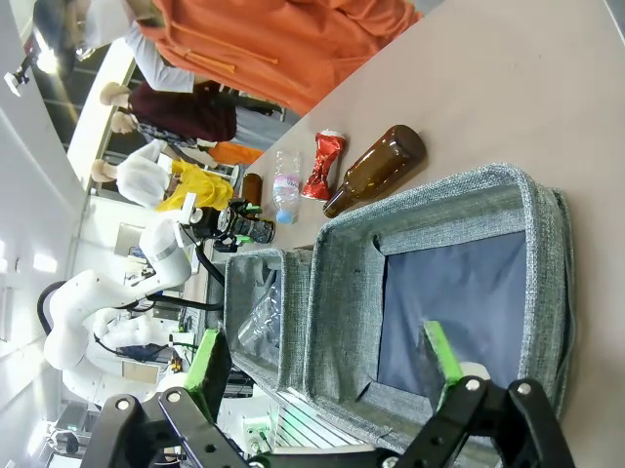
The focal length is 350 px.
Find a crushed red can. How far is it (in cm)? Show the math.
Pixel: (322, 164)
Edges: (316, 199), (333, 132)
Size in the image = √((333 − 316)² + (199 − 132)²) = 69 px
True size ≈ 11.9 cm
Distance from the camera = focal length × true size ÷ size in the image = 350 × 11.9 ÷ 69 = 60.4 cm
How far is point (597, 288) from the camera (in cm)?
20.4
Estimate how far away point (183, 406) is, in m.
0.088
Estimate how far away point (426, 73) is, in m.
0.430
